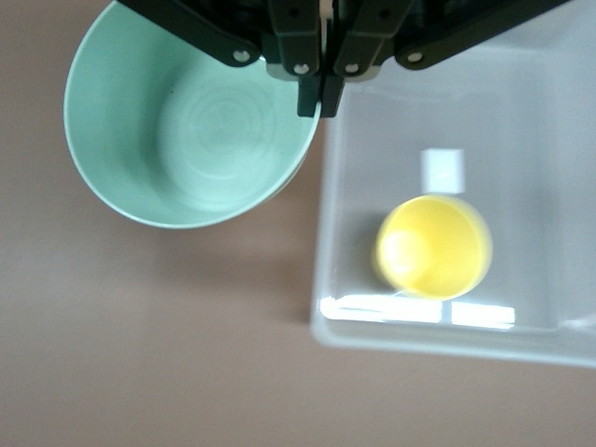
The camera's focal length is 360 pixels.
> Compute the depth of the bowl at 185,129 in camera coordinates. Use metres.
0.218 m
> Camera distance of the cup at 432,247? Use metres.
0.333 m
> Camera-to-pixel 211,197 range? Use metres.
0.209 m
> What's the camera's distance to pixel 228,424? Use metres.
0.319 m
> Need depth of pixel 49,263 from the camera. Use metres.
0.351 m
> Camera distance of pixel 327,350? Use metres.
0.329 m
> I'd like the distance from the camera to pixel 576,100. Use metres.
0.339 m
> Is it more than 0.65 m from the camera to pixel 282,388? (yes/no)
no
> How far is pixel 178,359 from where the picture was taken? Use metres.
0.331 m
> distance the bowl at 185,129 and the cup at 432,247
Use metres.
0.239 m
